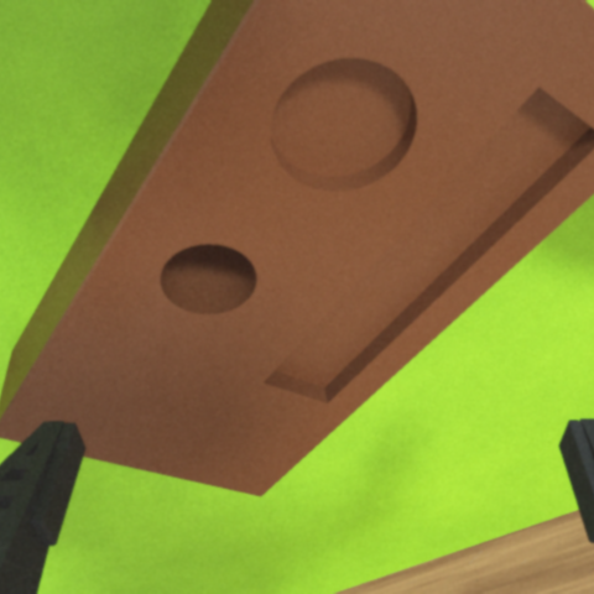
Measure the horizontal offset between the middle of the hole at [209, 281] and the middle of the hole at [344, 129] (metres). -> 0.04 m
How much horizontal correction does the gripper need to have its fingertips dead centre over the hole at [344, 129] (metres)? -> 0.05 m
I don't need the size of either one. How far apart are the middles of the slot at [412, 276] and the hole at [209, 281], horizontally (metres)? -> 0.04 m
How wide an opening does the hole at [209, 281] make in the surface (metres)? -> 0.02 m
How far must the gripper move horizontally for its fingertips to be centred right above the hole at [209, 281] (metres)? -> 0.03 m
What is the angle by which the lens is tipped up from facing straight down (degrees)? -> 45°
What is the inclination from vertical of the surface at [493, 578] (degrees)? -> 0°
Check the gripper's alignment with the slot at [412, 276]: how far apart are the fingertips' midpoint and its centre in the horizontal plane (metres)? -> 0.03 m
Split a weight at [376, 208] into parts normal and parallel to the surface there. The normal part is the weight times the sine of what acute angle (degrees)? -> 90°
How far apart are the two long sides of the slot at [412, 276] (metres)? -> 0.02 m
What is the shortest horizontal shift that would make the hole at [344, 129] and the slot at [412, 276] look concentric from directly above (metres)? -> 0.04 m
